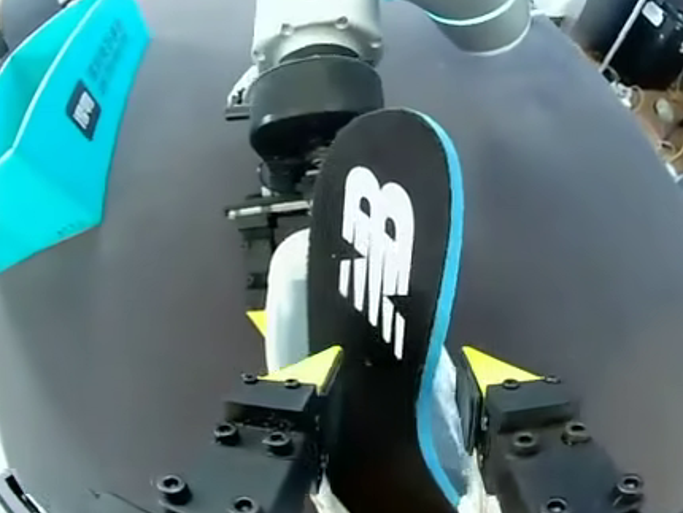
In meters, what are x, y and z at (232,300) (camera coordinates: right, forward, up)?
(-0.087, 0.256, -0.036)

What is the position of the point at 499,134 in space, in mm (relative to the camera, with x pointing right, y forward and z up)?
(151, 283, 118)

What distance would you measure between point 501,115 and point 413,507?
0.336 metres

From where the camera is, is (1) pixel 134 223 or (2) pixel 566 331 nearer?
(2) pixel 566 331

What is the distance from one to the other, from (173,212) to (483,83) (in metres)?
0.346

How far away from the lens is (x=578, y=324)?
0.217 metres

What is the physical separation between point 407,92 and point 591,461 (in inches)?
13.32

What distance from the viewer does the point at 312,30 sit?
0.170 meters

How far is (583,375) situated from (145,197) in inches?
16.87

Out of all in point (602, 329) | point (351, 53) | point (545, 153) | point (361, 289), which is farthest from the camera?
point (545, 153)

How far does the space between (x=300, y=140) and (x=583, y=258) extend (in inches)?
9.72

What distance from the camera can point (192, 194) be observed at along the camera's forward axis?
0.959ft

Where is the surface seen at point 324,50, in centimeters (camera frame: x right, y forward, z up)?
(-1.4, 17.1, 11.9)

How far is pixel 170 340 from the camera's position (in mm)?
250

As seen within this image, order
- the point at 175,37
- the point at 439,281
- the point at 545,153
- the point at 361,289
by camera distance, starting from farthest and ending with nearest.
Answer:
the point at 175,37 > the point at 545,153 > the point at 361,289 > the point at 439,281

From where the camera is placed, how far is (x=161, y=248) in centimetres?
27.8

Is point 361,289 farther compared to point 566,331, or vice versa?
point 566,331

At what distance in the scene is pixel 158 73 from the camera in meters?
0.370

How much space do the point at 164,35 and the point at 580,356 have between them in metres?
0.686

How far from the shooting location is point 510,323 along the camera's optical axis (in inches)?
8.92

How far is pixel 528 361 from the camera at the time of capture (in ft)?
0.705

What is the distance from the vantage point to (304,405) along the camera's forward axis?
81 mm
